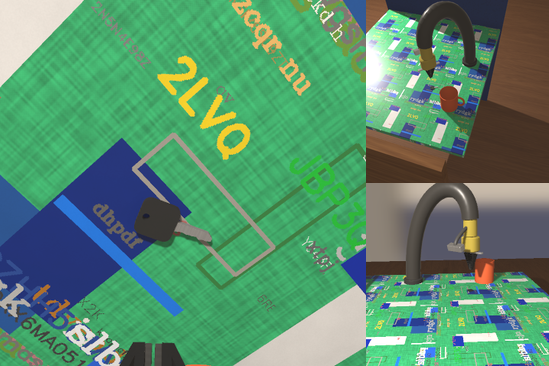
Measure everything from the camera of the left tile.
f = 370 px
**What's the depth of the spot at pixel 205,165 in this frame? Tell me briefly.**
Estimated at 193 mm.

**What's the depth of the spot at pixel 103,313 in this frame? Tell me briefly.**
Estimated at 220 mm.

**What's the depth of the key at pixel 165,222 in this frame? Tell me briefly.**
Estimated at 198 mm.

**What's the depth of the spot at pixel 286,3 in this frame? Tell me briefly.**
Estimated at 169 mm.

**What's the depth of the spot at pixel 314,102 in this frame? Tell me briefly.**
Estimated at 185 mm.

